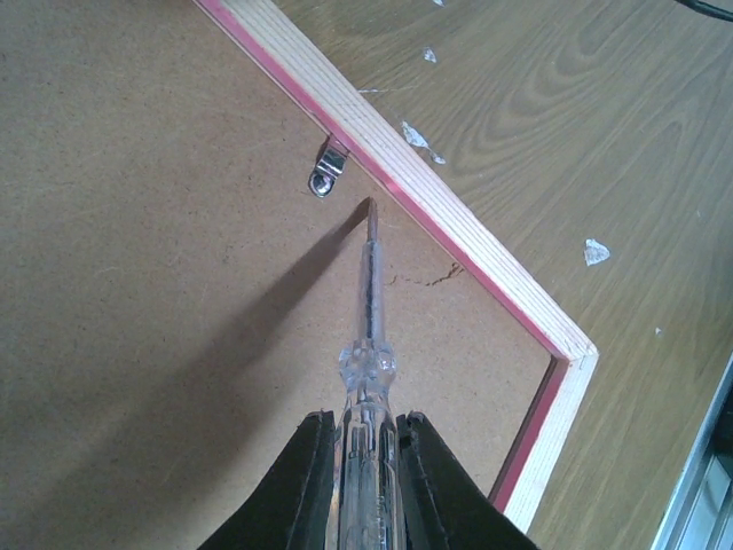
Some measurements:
Could you check which is nearer to the camera, the point at (415, 458) or the point at (214, 360)? Return JSON.

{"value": "point at (415, 458)"}

distance camera the point at (18, 198)
[inches] Return JSON.

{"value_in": 4.3}

Report the depth value at the point at (192, 63). [inches] Return JSON.

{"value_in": 5.3}

Give me the range from the camera to the point at (36, 487). [inches] Return JSON.

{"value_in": 4.2}

Tell me how far it is between the point at (36, 487) and the point at (192, 63). [inches] Return JSON.

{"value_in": 4.8}

